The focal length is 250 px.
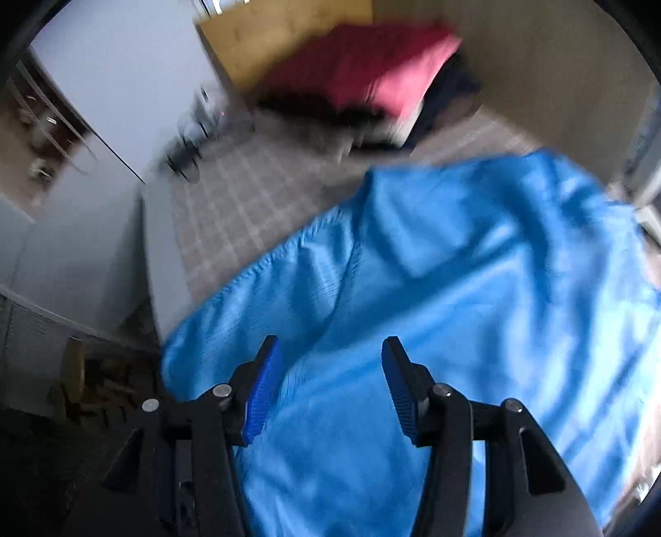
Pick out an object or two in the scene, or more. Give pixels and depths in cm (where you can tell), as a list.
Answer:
- white cabinet [83, 174]
- checked cloth [244, 198]: 37.2 cm

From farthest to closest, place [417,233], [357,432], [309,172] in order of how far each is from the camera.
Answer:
1. [309,172]
2. [417,233]
3. [357,432]

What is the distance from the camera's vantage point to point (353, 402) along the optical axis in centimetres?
22.0

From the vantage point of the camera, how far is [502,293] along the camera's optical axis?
23.4cm

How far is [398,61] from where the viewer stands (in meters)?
0.217

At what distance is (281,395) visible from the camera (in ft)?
0.756

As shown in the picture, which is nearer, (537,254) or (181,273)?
(537,254)

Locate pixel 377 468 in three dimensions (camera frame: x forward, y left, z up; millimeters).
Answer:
(189, -44, -184)

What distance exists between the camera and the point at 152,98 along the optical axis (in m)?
0.329

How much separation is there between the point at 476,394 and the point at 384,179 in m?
0.272

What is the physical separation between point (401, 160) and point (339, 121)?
110 mm

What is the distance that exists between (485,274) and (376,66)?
27.5 cm

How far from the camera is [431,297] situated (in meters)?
0.239

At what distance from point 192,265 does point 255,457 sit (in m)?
0.274

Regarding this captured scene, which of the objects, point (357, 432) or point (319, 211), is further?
point (319, 211)

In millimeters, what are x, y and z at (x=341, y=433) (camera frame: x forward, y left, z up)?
(210, -10, -151)

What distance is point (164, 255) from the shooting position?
14.24 inches

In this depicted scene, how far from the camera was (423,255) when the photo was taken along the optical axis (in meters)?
0.266
